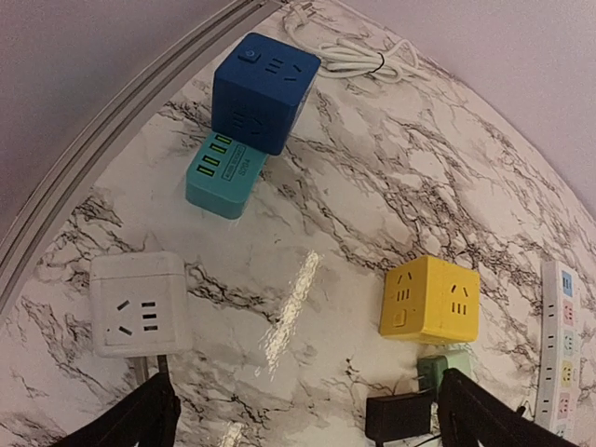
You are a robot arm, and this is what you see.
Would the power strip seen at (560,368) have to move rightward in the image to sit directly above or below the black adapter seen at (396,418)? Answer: no
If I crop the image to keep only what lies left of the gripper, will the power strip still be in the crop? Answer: no
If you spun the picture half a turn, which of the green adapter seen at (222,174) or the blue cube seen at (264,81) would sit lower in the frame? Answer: the blue cube
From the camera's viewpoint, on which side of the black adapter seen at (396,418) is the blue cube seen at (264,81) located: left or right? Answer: left
